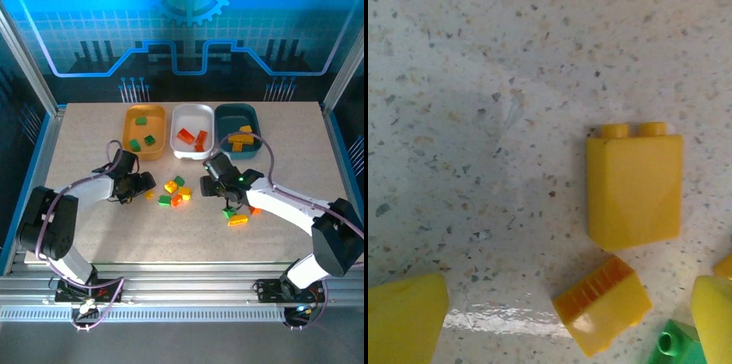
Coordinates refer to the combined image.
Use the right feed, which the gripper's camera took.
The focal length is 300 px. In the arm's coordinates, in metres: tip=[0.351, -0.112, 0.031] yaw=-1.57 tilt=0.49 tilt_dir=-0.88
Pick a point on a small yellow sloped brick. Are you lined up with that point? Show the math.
Small yellow sloped brick: pixel (602, 303)
Spot straight below the gripper: (548, 264)
Error right in the image ≈ 0.015 m
Error up in the image ≈ -0.010 m
Image right, in the arm's axes = (cos(yaw), sin(yaw)) = (cos(-1.57), sin(-1.57)) = (0.001, -1.000)
Image up, in the arm's axes = (-sin(yaw), cos(yaw)) = (1.000, 0.001)
Move = error right × image right + error up × image up = 0.015 × (0.001, -1.000) + (-0.010) × (1.000, 0.001) = (-0.010, -0.015) m
New position = tip + move = (0.351, -0.112) + (-0.010, -0.015) = (0.341, -0.127) m
Length of the move = √((-0.010)² + (-0.015)²) = 0.018 m
Lined up (within 0.02 m)? 0.018 < 0.02, so yes
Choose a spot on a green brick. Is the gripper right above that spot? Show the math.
Green brick: pixel (672, 347)
Spot straight below the gripper: (548, 264)
Error right in the image ≈ 0.051 m
Error up in the image ≈ -0.042 m
Image right, in the arm's axes = (cos(yaw), sin(yaw)) = (cos(-1.57), sin(-1.57)) = (0.001, -1.000)
Image up, in the arm's axes = (-sin(yaw), cos(yaw)) = (1.000, 0.001)
Move = error right × image right + error up × image up = 0.051 × (0.001, -1.000) + (-0.042) × (1.000, 0.001) = (-0.042, -0.051) m
New position = tip + move = (0.351, -0.112) + (-0.042, -0.051) = (0.309, -0.163) m
Length of the move = √((-0.042)² + (-0.051)²) = 0.066 m
Lined up (within 0.02 m)? 0.066 ≥ 0.02, so no
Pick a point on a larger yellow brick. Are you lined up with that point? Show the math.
Larger yellow brick: pixel (633, 190)
Spot straight below the gripper: (548, 264)
Error right in the image ≈ 0.025 m
Error up in the image ≈ 0.030 m
Image right, in the arm's axes = (cos(yaw), sin(yaw)) = (cos(-1.57), sin(-1.57)) = (0.001, -1.000)
Image up, in the arm's axes = (-sin(yaw), cos(yaw)) = (1.000, 0.001)
Move = error right × image right + error up × image up = 0.025 × (0.001, -1.000) + 0.030 × (1.000, 0.001) = (0.030, -0.025) m
New position = tip + move = (0.351, -0.112) + (0.030, -0.025) = (0.381, -0.137) m
Length of the move = √(0.030² + (-0.025)²) = 0.039 m
Lined up (within 0.02 m)? 0.039 ≥ 0.02, so no
